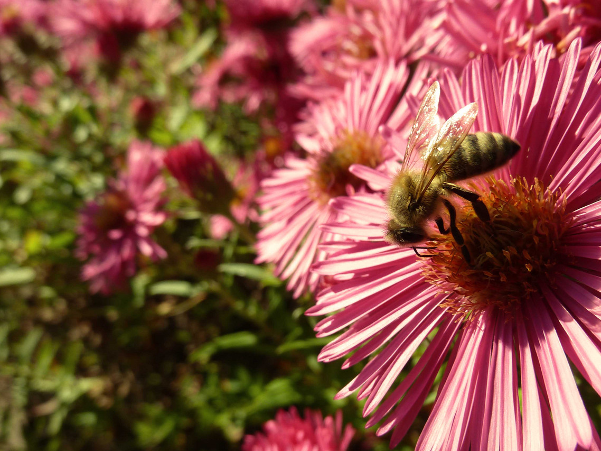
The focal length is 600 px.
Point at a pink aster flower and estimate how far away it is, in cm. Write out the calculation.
Location: (328, 171)
Endpoints: (275, 271), (390, 65)
Size in the image = √((390 - 275)² + (271 - 65)²) = 236 px
Real size ≈ 3.0 cm
Depth = focal length · real size / size in the image = 600 · 3.0 / 236 = 7.6 cm
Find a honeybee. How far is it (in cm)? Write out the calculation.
Location: (441, 173)
Endpoints: (403, 244), (476, 104)
Size in the image = √((476 - 403)² + (244 - 104)²) = 158 px
Real size ≈ 1.5 cm
Depth = focal length · real size / size in the image = 600 · 1.5 / 158 = 5.7 cm
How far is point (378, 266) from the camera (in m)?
0.060
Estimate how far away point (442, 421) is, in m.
0.052
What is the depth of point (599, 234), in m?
0.053
